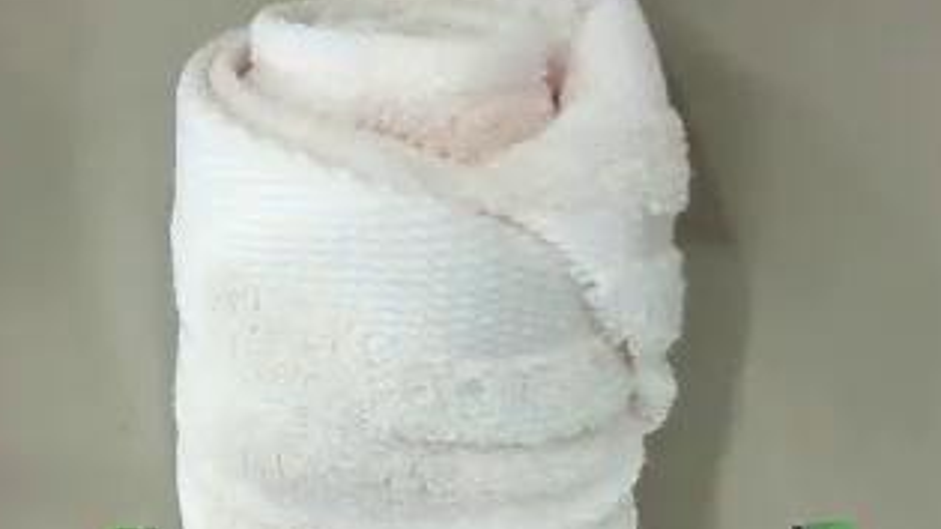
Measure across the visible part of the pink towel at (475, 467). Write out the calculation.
Physical size ≈ 7.1 cm
Edges: (177, 475), (643, 464)
Apparent size = √((643 − 177)² + (475 − 464)²) = 466 px
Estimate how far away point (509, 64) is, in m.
0.140
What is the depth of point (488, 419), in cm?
14.0
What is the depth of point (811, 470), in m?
0.204
